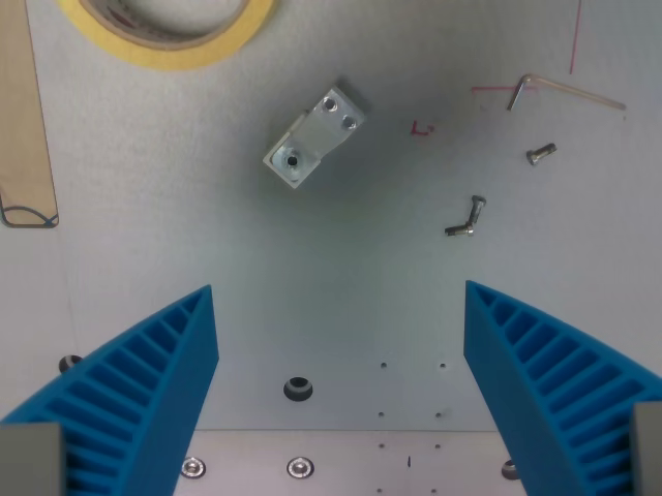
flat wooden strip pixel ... column 23, row 115
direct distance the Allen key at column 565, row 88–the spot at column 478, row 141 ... 40 mm.
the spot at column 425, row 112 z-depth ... 263 mm.
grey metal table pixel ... column 341, row 300
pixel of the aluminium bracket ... column 316, row 134
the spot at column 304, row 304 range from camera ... 300 mm.
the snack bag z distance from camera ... Can't see any snack bag.
